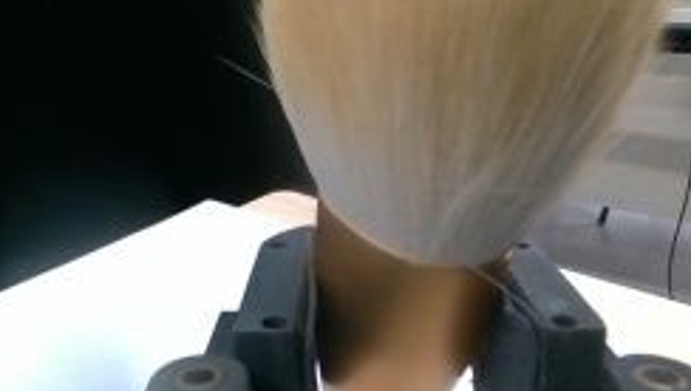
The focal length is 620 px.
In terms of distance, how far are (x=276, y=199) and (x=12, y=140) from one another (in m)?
0.834

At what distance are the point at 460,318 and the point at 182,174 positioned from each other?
159.4 centimetres

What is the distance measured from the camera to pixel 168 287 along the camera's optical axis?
0.517m

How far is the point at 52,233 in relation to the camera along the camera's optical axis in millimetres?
1377

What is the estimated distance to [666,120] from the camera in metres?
1.355

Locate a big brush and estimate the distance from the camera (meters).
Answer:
[457, 83], 0.061 meters

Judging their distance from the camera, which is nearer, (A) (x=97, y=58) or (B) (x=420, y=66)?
(B) (x=420, y=66)

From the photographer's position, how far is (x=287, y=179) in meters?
1.868

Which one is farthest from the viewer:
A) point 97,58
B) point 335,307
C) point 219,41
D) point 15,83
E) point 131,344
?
point 219,41

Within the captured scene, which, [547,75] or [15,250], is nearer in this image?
[547,75]

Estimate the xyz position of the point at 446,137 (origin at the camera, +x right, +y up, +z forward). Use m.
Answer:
(0.011, 0.006, 0.065)

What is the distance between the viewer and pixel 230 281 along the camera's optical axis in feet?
1.692

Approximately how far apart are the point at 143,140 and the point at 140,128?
1.10 inches

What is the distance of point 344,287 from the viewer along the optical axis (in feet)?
0.283

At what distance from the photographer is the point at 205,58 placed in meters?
1.618

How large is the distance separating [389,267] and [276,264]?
0.84 inches

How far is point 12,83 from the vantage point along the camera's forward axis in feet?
4.158

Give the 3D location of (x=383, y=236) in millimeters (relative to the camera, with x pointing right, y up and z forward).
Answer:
(5, -5, 76)
